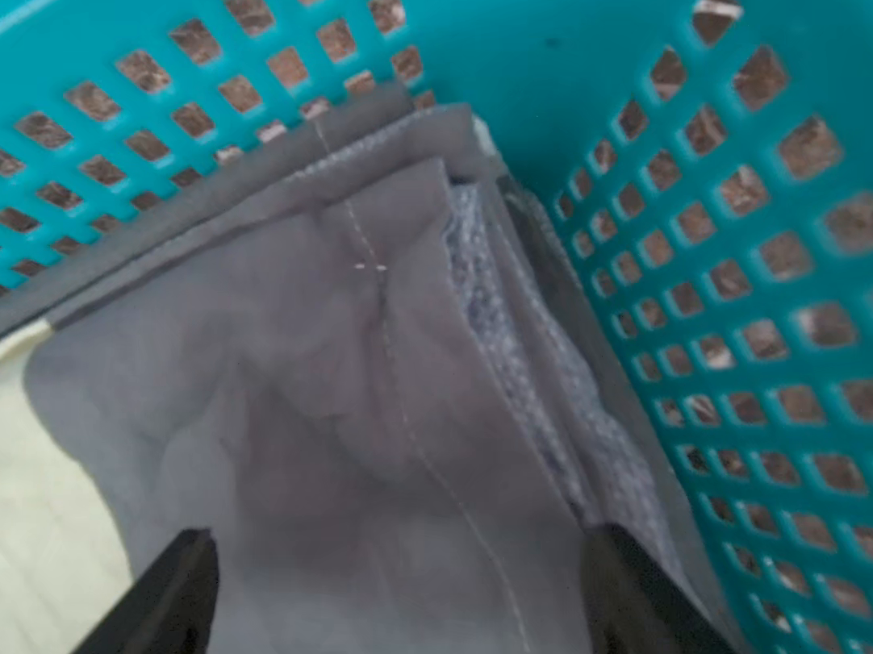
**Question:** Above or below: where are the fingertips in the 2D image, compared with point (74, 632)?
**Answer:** The fingertips appear above point (74, 632) in the 2D image.

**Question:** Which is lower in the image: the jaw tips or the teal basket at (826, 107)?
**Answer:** In the image, the jaw tips appear lower than the teal basket at (826, 107).

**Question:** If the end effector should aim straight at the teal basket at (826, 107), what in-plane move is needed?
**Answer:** The move is 5.1 centimeters to the right and 7.3 centimeters up.

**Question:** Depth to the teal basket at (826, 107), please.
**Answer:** That's 6.4 centimeters.

